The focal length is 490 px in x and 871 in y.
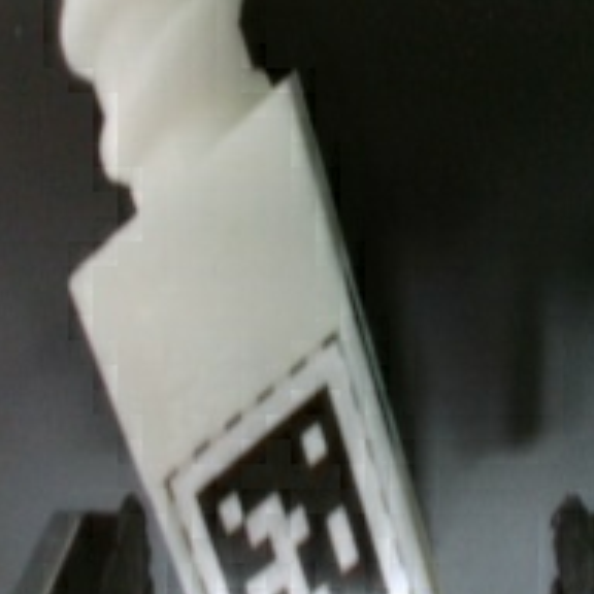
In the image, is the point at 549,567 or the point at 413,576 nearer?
the point at 413,576

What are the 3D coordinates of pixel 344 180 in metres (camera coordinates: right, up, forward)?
(0.009, 0.012, 0.089)

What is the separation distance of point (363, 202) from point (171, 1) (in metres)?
0.040

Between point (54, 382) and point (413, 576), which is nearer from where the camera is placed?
point (413, 576)

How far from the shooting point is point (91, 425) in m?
0.097

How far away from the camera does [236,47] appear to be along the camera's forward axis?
6.6 centimetres

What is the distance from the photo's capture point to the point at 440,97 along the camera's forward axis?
8.6cm

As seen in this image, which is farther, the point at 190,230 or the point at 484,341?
the point at 484,341

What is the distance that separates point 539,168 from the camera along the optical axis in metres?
0.087

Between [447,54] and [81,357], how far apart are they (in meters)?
0.074

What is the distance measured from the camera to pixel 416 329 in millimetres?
93

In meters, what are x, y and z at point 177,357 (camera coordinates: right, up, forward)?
(-0.015, -0.004, 0.063)

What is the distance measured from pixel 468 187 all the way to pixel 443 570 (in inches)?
1.77

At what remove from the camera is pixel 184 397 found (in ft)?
0.211

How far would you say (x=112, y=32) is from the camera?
63 mm

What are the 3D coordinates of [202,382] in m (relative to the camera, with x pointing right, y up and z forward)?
(-0.012, -0.006, 0.064)

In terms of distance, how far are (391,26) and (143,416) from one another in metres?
0.054

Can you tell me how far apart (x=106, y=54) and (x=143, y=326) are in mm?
20

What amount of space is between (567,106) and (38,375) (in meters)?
0.102

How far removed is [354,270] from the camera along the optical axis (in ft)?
0.299

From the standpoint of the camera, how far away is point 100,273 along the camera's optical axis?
0.062 meters
